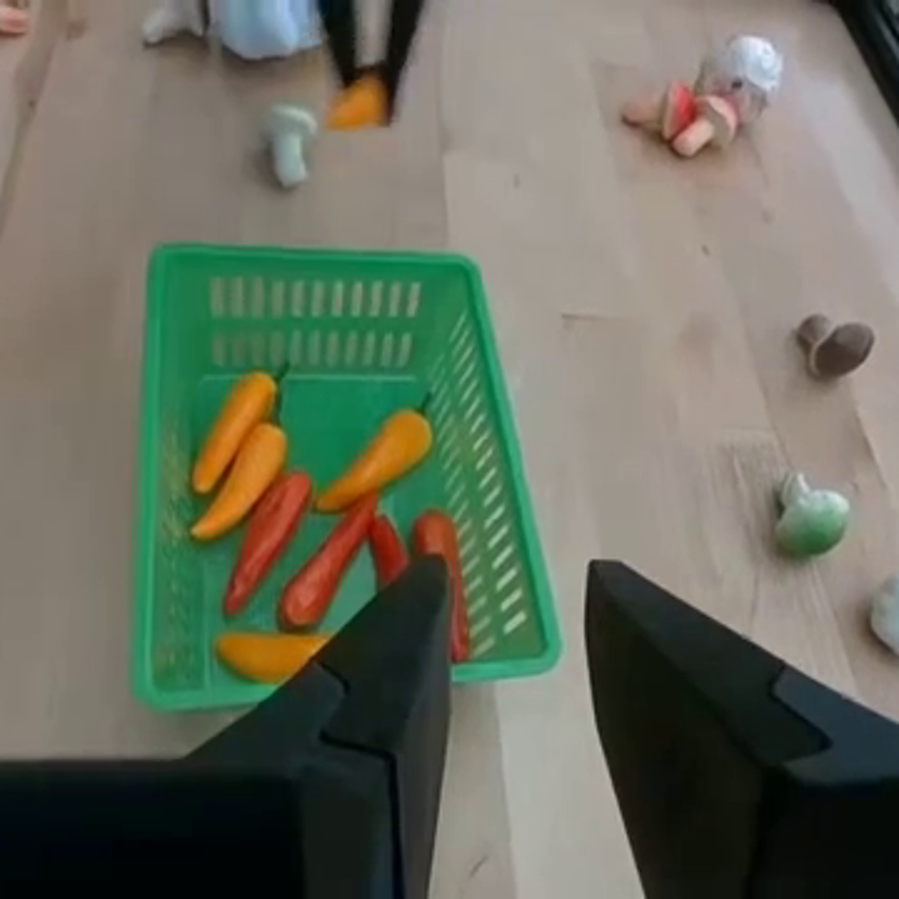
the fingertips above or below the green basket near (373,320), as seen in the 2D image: Below.
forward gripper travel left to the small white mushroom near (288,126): 31cm.
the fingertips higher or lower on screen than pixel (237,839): Higher.
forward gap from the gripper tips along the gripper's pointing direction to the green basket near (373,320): 21cm.
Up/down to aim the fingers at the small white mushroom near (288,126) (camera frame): Up.
